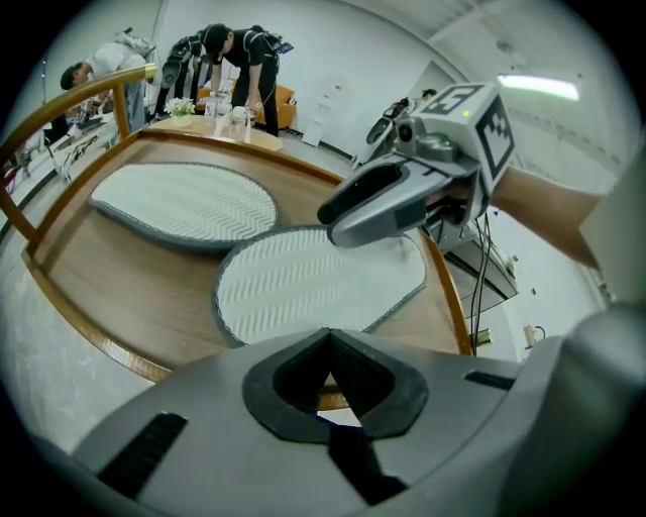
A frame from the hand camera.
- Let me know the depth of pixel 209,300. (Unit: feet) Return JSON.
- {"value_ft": 0.3}
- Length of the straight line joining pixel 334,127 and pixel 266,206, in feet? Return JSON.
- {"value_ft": 10.1}
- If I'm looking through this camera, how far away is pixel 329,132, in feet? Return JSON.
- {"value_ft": 7.6}
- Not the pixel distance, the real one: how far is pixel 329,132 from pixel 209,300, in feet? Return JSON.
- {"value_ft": 10.4}
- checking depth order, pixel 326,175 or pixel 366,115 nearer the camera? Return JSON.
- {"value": "pixel 326,175"}
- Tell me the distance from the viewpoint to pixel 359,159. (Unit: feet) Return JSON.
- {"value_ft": 7.5}
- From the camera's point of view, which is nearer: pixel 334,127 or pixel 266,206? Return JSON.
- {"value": "pixel 266,206"}
